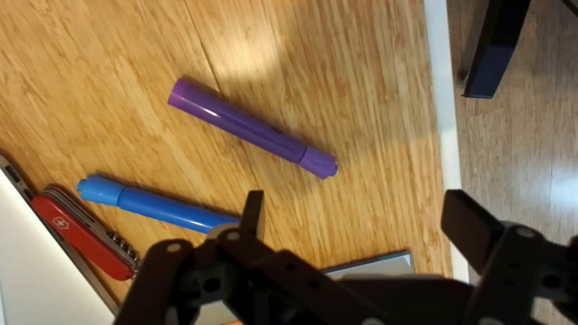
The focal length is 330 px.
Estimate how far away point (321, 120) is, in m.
0.238
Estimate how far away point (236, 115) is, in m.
0.220
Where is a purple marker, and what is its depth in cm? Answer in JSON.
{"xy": [244, 123], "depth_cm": 22.1}
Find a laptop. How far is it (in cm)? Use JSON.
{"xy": [40, 266], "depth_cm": 25.0}
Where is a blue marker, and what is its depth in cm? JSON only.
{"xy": [158, 207], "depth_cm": 24.2}
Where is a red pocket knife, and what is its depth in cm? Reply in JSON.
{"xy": [84, 234], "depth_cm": 23.9}
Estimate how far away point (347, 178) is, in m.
0.258
